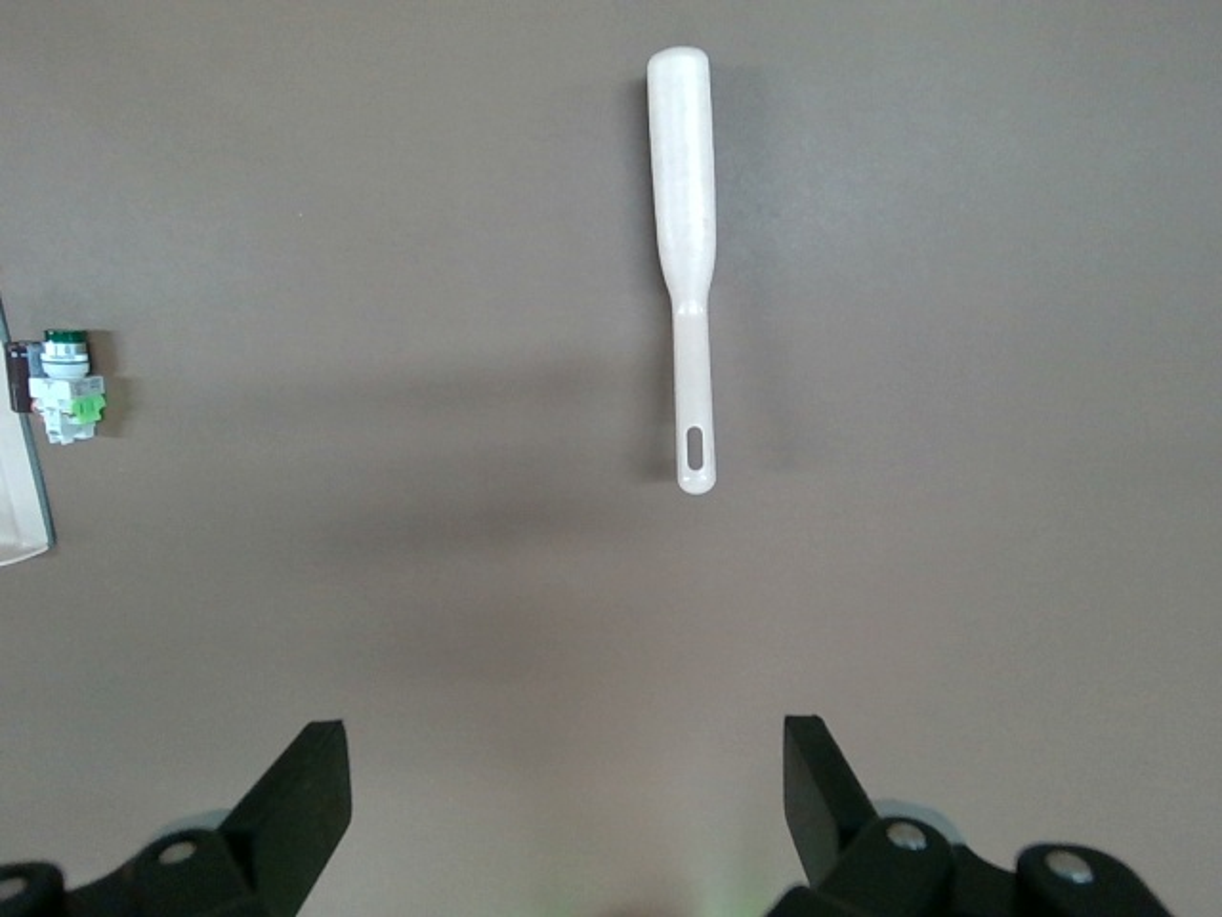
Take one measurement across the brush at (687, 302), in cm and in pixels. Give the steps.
Physical span ≈ 27.5 cm
Endpoints: (677, 48), (696, 493)
Span in the image = √((696 − 677)² + (493 − 48)²) = 445 px
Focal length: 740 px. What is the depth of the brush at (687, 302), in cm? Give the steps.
Distance from the camera = focal length × physical span ÷ span in the image = 740 × 27.5 ÷ 445 = 45.7 cm
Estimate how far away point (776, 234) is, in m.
0.513
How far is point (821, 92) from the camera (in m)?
0.490
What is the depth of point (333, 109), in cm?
50.9
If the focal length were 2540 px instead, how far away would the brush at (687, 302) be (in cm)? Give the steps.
Distance from the camera = focal length × physical span ÷ span in the image = 2540 × 27.5 ÷ 445 = 157.0 cm
